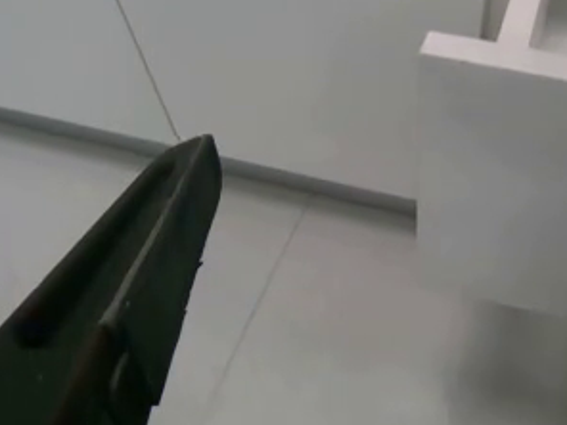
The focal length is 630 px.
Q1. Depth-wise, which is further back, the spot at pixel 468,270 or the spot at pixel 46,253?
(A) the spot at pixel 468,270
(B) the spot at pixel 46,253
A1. B

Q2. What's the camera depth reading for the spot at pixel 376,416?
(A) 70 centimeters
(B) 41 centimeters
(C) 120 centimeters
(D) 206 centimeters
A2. A

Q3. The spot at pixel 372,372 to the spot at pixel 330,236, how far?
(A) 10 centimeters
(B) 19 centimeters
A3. B

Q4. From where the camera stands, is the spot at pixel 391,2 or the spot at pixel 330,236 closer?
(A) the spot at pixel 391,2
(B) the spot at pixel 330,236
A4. A

